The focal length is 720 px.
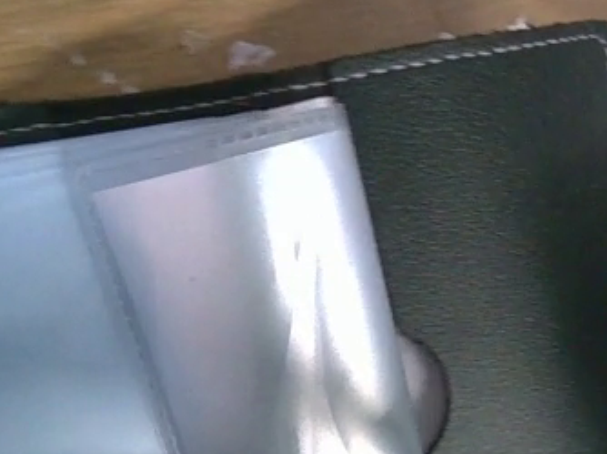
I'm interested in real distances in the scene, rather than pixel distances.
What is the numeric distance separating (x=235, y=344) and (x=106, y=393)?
0.060ft

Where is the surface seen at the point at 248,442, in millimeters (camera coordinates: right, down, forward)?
(-7, 29, 96)

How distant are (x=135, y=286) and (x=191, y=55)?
0.038 metres

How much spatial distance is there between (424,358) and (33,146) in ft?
0.217

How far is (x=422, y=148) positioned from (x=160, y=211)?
0.045 m

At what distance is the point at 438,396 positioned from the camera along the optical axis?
11.7 cm

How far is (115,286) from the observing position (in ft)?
0.319

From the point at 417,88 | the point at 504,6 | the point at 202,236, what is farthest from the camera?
the point at 504,6

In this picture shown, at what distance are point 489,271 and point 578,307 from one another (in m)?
0.022

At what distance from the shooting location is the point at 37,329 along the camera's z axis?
3.64 inches

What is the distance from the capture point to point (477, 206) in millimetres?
120

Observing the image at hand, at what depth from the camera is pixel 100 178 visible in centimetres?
9.5

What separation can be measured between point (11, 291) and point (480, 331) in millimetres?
72

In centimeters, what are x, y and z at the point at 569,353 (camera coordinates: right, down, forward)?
(4.9, 2.3, 12.7)

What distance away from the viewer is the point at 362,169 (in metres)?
0.113

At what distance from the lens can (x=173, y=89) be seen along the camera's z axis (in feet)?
0.361

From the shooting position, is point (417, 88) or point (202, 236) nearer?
point (202, 236)

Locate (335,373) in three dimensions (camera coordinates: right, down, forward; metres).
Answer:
(0.004, 0.020, 0.098)

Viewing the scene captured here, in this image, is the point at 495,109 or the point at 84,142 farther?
the point at 495,109

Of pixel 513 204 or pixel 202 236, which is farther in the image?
pixel 513 204

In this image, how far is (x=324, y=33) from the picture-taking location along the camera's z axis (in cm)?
12.8

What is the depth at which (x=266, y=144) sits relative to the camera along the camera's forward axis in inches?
3.73

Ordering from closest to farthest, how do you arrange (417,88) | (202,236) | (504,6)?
(202,236) < (417,88) < (504,6)
